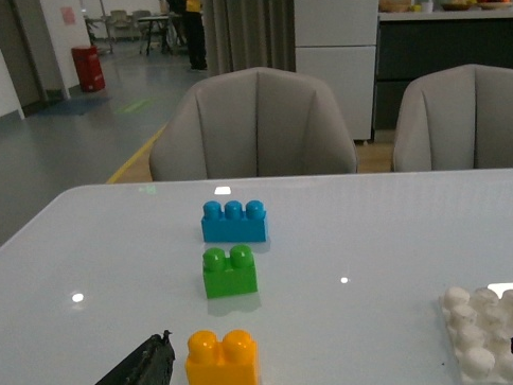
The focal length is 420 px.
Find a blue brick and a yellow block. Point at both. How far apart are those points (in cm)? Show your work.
Blue brick: pixel (235, 221), depth ≈ 61.7 cm
Yellow block: pixel (223, 363), depth ≈ 37.6 cm
Offset across the image ≈ 13.7 cm
Depth offset = 61.7 - 37.6 = 24.1 cm
Straight-line distance = √(offset across the image² + depth offset²) = √(13.7² + 24.1²) = 27.7 cm
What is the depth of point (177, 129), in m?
0.95
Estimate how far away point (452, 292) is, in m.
0.48
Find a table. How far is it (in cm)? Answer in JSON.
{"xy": [377, 243], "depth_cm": 63.3}
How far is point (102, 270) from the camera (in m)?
0.60
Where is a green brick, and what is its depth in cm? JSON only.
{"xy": [231, 273], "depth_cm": 51.1}
